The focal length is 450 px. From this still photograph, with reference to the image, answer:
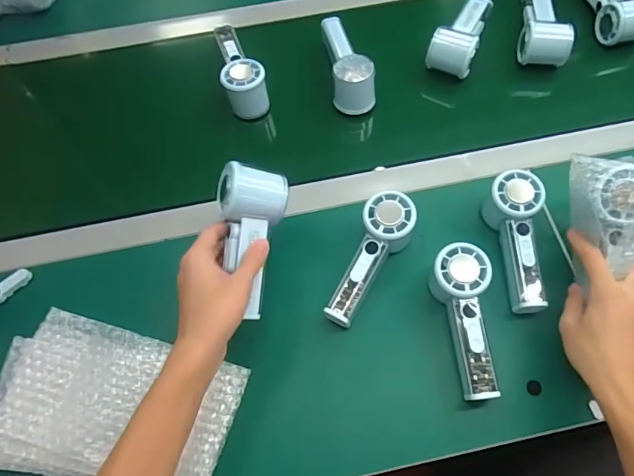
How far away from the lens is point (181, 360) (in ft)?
1.259

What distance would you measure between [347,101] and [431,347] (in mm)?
338

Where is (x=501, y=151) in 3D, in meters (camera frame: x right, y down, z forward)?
(0.246, -0.115, 0.591)

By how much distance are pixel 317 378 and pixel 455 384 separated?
0.498 feet

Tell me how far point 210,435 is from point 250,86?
0.415 m

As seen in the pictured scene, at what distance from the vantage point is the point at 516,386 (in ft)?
1.532

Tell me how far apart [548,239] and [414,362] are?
0.713 feet

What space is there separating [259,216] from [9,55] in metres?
0.542

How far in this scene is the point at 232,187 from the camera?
17.41 inches

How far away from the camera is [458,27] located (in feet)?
2.088

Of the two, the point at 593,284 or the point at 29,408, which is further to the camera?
the point at 29,408

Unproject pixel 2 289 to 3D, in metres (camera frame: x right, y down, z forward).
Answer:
(-0.356, 0.058, 0.539)

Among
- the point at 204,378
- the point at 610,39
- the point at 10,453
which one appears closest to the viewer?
the point at 204,378

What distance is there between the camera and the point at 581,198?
42.8 cm

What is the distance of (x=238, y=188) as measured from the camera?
44.4 centimetres

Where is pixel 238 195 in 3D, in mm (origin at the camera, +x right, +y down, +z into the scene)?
(-75, -41, 442)

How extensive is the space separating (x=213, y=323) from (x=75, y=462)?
7.71 inches

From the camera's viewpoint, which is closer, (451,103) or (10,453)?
(10,453)

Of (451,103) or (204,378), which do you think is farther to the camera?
(451,103)

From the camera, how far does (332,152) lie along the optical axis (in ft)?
2.527

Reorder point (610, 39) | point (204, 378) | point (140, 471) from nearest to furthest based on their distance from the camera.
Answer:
point (140, 471) → point (204, 378) → point (610, 39)

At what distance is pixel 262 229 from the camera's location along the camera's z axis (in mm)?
464

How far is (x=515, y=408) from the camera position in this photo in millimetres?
456
